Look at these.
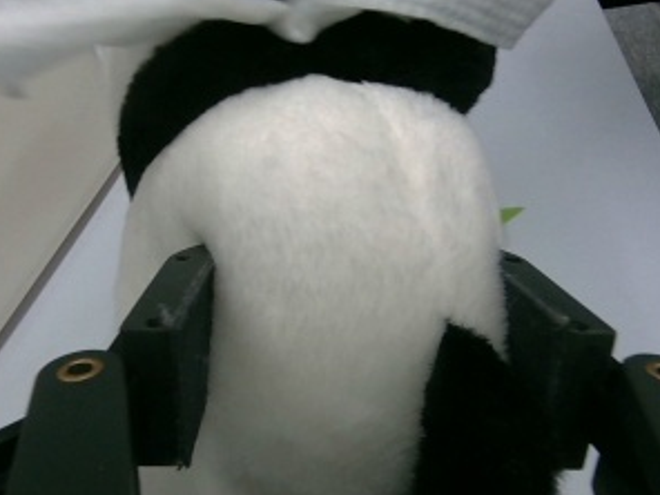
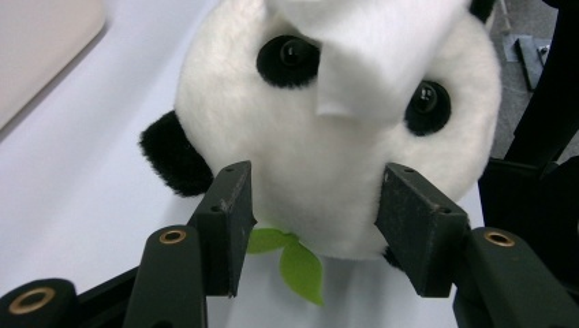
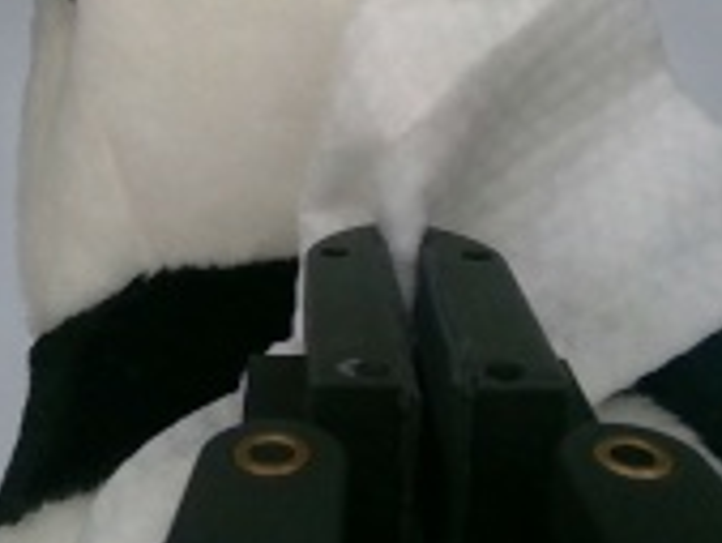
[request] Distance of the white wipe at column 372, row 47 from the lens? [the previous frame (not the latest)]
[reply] roughly 3.0 in
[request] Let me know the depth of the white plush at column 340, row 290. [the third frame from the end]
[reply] roughly 4.0 in
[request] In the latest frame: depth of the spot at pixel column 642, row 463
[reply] roughly 2.8 in
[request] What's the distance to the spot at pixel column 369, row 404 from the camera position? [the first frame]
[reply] roughly 4.1 in
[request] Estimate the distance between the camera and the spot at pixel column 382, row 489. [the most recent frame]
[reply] roughly 3.0 in
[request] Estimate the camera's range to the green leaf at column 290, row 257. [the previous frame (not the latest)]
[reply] roughly 5.3 in
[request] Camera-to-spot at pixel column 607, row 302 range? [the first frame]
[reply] roughly 8.0 in
